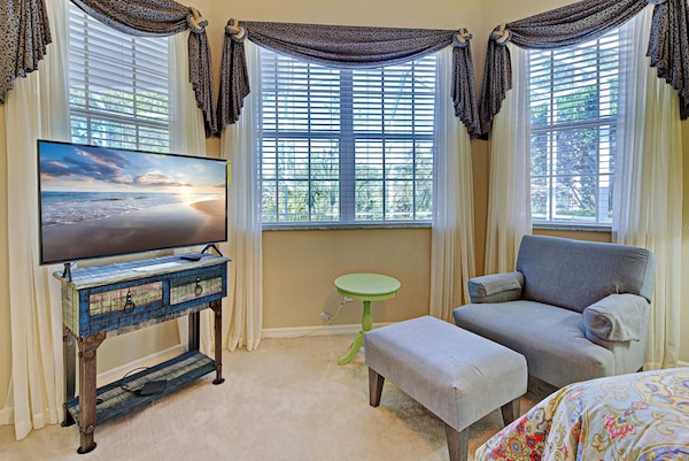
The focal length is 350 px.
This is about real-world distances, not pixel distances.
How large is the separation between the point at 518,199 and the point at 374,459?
7.13ft

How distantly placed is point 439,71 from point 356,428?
2712 millimetres

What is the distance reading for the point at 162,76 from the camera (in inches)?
95.6

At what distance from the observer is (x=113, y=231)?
1833mm

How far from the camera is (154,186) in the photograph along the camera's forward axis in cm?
198

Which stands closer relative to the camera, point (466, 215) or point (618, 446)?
point (618, 446)

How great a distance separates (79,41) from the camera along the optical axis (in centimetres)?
204

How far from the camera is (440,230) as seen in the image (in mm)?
2961

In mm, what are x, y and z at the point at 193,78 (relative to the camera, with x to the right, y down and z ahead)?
(-1056, -1065, 2463)

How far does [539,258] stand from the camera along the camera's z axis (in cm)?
242

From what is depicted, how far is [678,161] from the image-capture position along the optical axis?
2156 mm

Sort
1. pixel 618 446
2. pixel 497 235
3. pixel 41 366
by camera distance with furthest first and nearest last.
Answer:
pixel 497 235, pixel 41 366, pixel 618 446

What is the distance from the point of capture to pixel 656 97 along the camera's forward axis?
7.17ft

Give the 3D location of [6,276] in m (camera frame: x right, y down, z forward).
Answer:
(-1.70, 0.23, 1.81)

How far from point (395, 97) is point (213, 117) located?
1.50 metres

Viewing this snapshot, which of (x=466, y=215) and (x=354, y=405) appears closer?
(x=354, y=405)

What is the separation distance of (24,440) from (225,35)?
270 cm

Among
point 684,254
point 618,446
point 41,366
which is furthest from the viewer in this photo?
point 684,254

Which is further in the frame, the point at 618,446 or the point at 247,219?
the point at 247,219

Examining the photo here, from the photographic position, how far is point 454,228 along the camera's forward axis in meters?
2.95

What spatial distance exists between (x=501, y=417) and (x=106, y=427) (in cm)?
205

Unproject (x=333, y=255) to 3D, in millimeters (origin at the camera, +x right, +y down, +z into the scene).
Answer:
(-90, 215, 2993)

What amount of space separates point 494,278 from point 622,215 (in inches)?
39.0
